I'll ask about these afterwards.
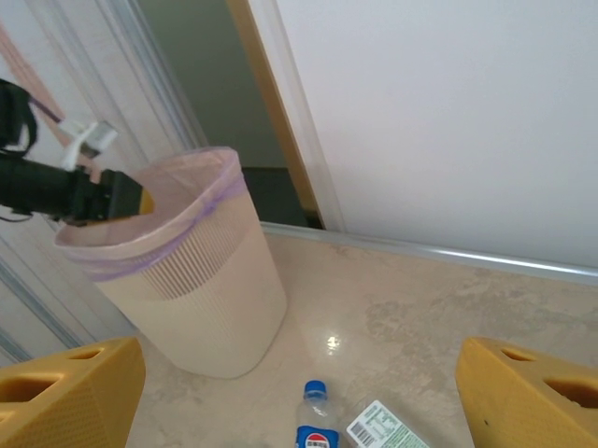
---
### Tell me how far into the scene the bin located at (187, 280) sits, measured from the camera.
The depth of the bin located at (187, 280) is 0.470m.

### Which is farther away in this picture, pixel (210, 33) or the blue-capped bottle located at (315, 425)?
Comparing the blue-capped bottle located at (315, 425) and pixel (210, 33), the more distant object is pixel (210, 33).

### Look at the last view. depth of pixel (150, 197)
From where the picture was taken, pixel (150, 197) is about 0.463m away.

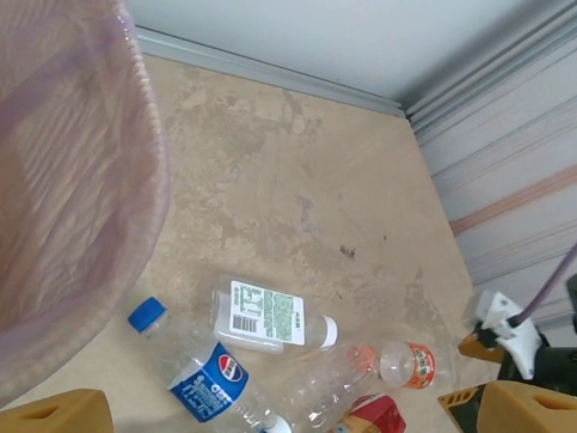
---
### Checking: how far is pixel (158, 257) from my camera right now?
The distance from the camera to pixel (158, 257) comes out to 0.465m.

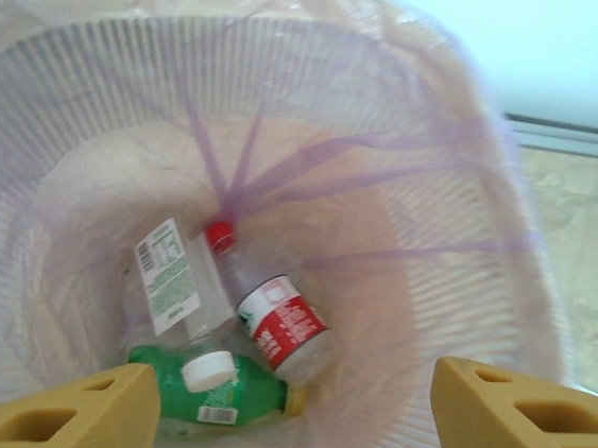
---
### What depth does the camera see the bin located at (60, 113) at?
Along the camera's viewing axis, the bin located at (60, 113) is 0.221m out.

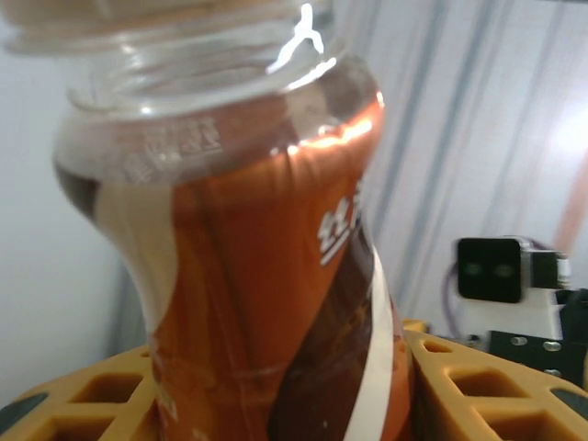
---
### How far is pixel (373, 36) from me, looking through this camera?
From where the picture was taken, pixel (373, 36) is about 0.648m away.

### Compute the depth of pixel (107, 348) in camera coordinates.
Relative to the camera, pixel (107, 348) sits at a depth of 0.889m.

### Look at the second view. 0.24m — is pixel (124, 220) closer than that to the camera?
yes

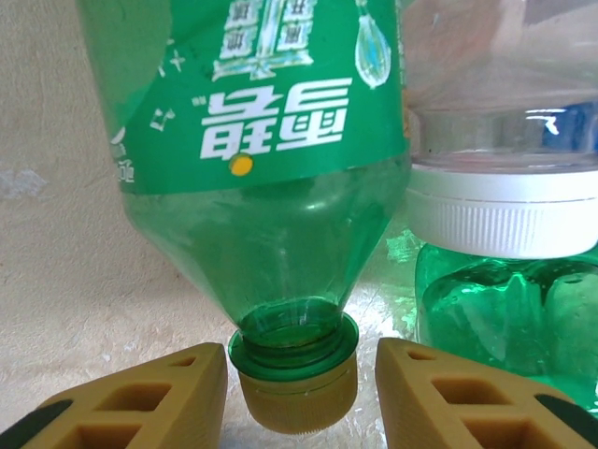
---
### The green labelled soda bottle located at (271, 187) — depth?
Relative to the camera, the green labelled soda bottle located at (271, 187) sits at a depth of 0.056m.

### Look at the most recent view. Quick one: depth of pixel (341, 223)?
Pixel (341, 223) appears at a camera distance of 0.064m.

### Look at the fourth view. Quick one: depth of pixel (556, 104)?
Pixel (556, 104) has a depth from the camera of 0.581m.

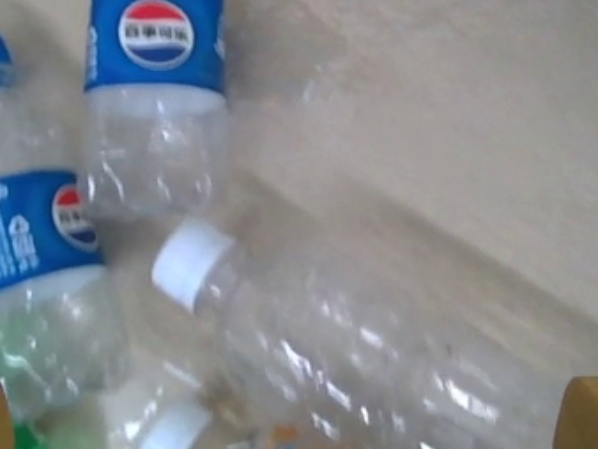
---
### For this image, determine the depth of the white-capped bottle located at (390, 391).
The white-capped bottle located at (390, 391) lies at roughly 0.228m from the camera.

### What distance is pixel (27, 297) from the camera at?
The distance between the lens and pixel (27, 297) is 0.252m.

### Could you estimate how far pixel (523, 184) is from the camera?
From the lens, pixel (523, 184) is about 0.279m away.

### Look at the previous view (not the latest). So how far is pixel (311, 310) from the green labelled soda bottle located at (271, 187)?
Going straight from pixel (311, 310) to the green labelled soda bottle located at (271, 187) covers 0.032m.

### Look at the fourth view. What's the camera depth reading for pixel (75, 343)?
The depth at pixel (75, 343) is 0.786m.

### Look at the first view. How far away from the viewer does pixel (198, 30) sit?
From where the picture was taken, pixel (198, 30) is about 2.553m away.

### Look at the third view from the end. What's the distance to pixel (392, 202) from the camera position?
The depth of pixel (392, 202) is 0.667m.

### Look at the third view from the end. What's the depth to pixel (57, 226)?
The distance between the lens and pixel (57, 226) is 0.662m.

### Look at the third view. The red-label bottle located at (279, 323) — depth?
The estimated depth of the red-label bottle located at (279, 323) from the camera is 0.363m.

